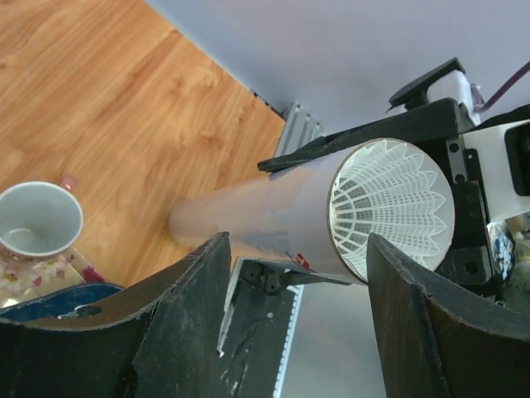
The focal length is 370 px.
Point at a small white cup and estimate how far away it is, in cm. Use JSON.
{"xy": [35, 220], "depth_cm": 36.4}
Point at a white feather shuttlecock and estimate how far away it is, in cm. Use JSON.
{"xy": [394, 205], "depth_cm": 17.2}
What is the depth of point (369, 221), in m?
0.178
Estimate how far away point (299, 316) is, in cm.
58.8
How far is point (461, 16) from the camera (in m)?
0.595
